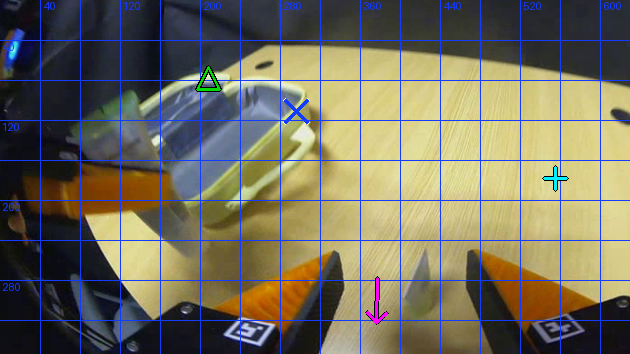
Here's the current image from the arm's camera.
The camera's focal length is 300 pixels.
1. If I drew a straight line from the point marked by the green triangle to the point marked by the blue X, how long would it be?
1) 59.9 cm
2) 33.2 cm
2) 33.2 cm
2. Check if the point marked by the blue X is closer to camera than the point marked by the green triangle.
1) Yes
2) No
1) Yes
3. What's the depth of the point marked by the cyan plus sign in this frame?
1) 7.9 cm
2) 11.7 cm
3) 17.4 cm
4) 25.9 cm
4) 25.9 cm
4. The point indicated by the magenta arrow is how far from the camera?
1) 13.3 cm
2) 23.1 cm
2) 23.1 cm
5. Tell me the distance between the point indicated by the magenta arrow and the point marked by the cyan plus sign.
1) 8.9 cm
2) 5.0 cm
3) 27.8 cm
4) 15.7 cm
3) 27.8 cm
